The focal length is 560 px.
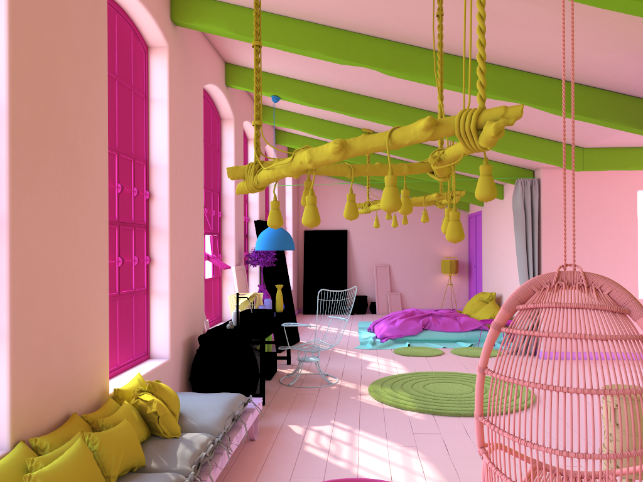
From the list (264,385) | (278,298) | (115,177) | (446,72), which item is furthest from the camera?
(278,298)

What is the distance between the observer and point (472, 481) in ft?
13.4

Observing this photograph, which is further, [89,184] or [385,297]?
[385,297]

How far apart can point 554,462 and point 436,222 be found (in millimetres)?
10507

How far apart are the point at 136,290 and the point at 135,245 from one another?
1.30 feet

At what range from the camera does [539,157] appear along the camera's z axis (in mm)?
6883

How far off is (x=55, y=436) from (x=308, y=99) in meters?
5.20

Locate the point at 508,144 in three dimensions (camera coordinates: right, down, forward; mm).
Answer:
(2318, -1276, 6909)

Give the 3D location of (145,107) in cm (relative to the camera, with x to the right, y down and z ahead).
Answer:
(-161, -129, 511)

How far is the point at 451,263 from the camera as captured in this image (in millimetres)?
14052

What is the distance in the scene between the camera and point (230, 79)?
283 inches

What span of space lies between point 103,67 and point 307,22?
202 centimetres

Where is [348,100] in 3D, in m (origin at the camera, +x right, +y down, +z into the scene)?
(0.34, -1.87, 7.06)

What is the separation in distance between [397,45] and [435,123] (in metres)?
2.85

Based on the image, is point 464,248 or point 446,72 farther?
point 464,248

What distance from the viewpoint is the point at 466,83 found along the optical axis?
496 centimetres

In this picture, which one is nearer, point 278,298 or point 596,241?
point 278,298

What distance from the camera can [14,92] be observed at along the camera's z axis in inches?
112

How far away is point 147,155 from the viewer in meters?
5.12

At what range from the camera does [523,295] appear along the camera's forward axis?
256 centimetres

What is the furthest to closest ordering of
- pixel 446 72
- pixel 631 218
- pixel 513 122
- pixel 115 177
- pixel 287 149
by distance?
pixel 287 149
pixel 631 218
pixel 446 72
pixel 115 177
pixel 513 122

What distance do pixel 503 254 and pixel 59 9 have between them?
9.30m

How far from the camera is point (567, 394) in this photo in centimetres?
647
